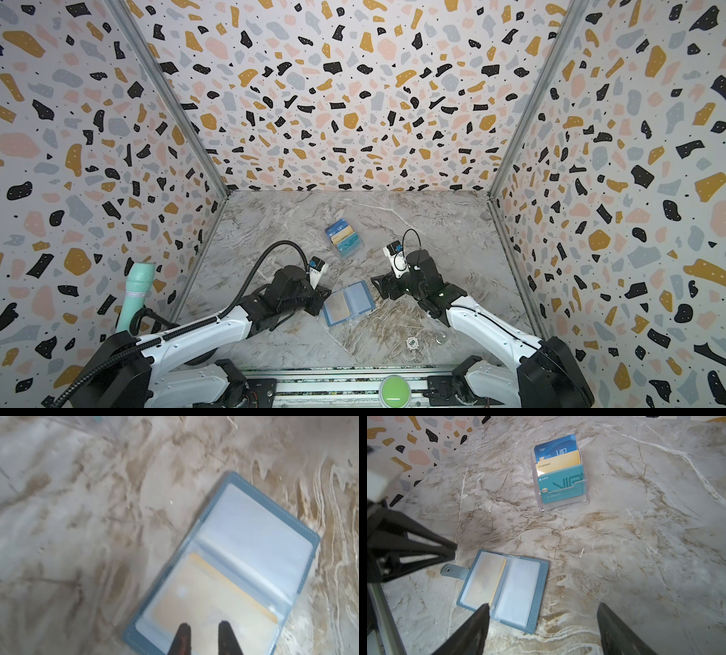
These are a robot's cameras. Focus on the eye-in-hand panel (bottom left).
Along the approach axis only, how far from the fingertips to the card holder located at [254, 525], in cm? Approximately 10.8 cm.
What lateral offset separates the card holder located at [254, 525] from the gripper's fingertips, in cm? 4.7 cm right, approximately.
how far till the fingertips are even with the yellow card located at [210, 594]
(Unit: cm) That'd be 6.5 cm.
